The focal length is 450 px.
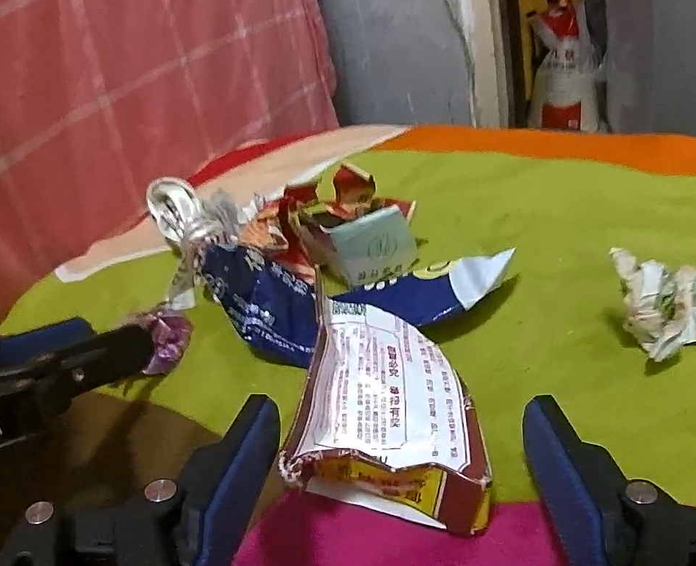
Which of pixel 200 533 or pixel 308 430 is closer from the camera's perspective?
pixel 200 533

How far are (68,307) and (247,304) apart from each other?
142mm

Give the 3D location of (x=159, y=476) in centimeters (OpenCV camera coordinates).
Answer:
(-6.9, 6.8, 13.9)

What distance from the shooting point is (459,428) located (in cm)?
11.2

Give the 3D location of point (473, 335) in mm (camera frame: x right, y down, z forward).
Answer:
(46, 20, 161)

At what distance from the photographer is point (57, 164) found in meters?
0.276

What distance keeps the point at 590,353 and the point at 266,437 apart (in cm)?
11.1

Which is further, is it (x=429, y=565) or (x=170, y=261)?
(x=170, y=261)

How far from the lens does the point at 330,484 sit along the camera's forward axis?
0.119m

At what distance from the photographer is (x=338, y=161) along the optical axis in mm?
295

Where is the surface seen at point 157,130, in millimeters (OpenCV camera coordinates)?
(-173, -134, 359)

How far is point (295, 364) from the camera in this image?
0.557 feet

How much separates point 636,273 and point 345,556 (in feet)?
0.418

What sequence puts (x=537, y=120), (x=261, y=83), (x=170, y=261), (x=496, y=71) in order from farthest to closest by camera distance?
(x=537, y=120) > (x=496, y=71) > (x=261, y=83) > (x=170, y=261)

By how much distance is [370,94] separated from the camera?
69.4 centimetres

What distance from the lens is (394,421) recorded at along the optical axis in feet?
0.372

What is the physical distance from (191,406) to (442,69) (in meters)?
0.632

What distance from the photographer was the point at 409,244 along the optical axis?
20.7 cm

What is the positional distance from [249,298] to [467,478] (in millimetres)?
109

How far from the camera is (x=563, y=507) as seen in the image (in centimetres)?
7.5

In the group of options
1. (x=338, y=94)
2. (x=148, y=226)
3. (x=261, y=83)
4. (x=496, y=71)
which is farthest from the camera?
(x=338, y=94)

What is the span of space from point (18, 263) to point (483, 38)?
2.112 feet

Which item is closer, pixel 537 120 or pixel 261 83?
pixel 261 83
